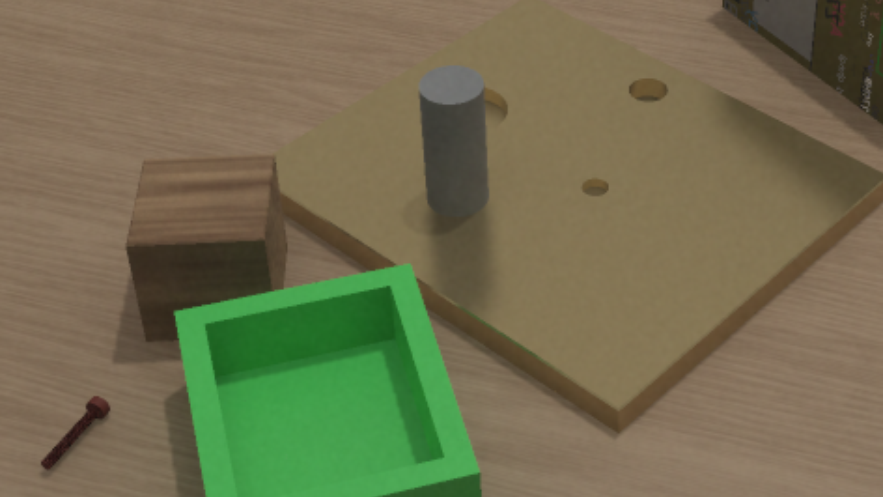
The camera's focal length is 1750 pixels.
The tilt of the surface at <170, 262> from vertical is 0°.
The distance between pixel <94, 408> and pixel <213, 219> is 2.2 inches.
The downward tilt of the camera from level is 42°.
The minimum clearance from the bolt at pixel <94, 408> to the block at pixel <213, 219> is 1.0 inches.
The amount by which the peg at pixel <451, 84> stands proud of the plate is 1.6 inches.
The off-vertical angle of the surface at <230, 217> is 90°.
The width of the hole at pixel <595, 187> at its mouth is 0.3 inches.
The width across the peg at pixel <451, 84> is 0.7 inches.
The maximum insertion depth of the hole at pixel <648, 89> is 0.3 inches.
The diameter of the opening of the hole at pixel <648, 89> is 0.5 inches.
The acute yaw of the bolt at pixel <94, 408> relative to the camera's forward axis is 31°.
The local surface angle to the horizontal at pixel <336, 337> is 90°.
